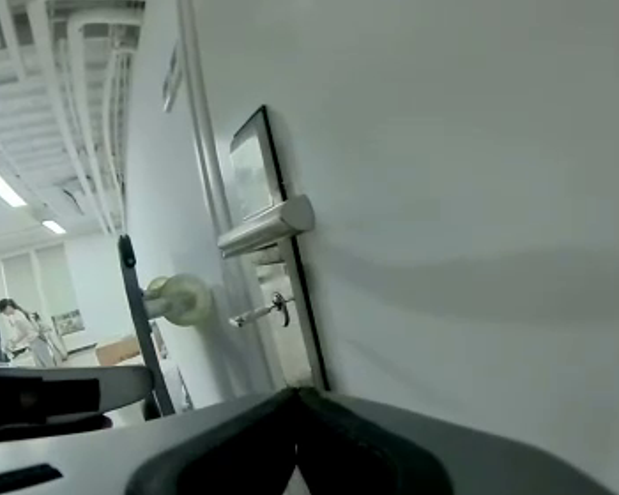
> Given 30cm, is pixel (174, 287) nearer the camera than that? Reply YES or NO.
NO
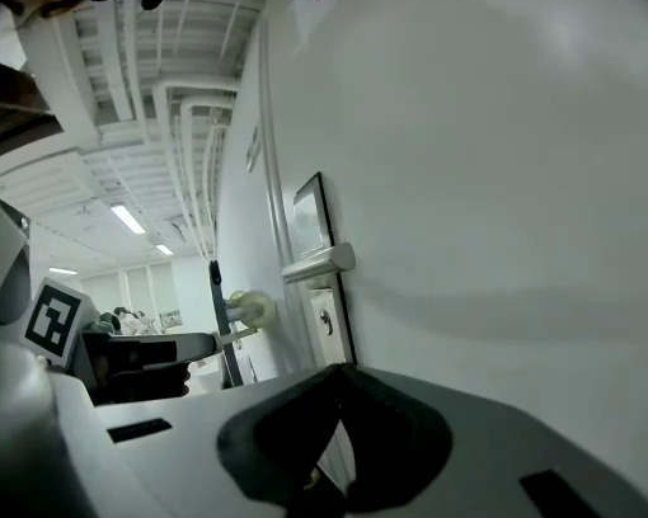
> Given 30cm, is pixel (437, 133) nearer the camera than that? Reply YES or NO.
YES
